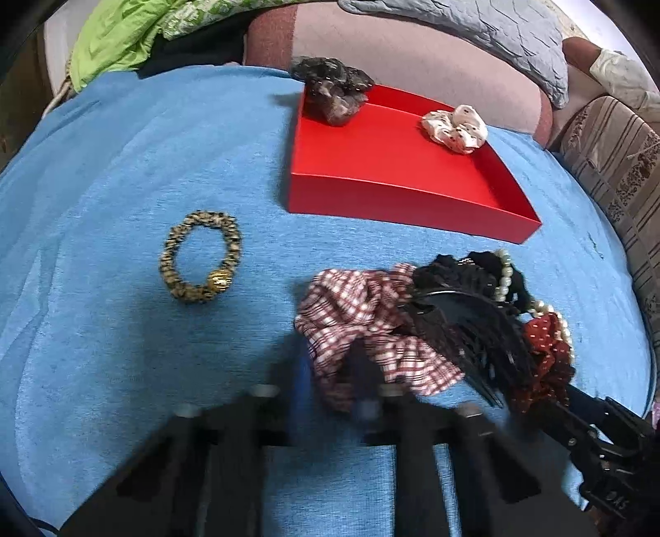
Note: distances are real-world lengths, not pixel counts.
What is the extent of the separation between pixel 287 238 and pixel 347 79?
207 millimetres

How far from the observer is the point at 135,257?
13.1 centimetres

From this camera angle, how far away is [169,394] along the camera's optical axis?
0.322 ft

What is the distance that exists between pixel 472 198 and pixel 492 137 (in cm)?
27.4

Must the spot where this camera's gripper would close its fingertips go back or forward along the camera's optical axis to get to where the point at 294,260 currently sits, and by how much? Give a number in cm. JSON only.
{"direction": "forward", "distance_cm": 2.1}

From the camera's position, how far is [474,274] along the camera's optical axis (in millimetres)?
112

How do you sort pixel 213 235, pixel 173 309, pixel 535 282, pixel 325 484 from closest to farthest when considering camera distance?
pixel 325 484 → pixel 173 309 → pixel 213 235 → pixel 535 282

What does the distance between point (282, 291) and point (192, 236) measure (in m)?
0.07

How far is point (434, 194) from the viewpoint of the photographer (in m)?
0.16

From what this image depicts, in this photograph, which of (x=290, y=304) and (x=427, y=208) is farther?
(x=427, y=208)

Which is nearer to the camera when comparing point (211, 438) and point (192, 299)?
point (211, 438)

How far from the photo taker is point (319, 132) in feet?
0.76

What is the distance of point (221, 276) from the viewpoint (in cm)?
13.1

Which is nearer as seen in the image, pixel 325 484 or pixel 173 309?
pixel 325 484

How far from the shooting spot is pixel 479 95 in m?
0.38

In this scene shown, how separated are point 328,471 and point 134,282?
15.1 cm

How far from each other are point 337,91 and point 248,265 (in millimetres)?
210

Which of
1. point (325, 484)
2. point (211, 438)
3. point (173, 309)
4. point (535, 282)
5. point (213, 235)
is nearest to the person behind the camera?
point (211, 438)

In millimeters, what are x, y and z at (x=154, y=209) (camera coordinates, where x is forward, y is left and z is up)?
(152, 129, 49)

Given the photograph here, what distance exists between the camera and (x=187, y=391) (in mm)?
101

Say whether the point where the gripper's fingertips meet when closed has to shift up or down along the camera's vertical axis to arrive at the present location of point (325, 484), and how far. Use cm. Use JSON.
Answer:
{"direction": "down", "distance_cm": 6.2}

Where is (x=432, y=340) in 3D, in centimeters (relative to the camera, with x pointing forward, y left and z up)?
(11.2, -5.0, -3.1)

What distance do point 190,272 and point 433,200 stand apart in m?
0.17

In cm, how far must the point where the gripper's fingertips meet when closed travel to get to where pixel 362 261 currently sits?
5.7

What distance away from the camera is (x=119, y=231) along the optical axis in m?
0.14

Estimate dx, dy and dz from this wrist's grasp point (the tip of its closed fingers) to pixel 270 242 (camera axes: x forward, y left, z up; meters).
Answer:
(0.025, 0.036, 0.055)

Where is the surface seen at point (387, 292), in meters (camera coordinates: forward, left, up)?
(0.117, -0.028, -0.008)
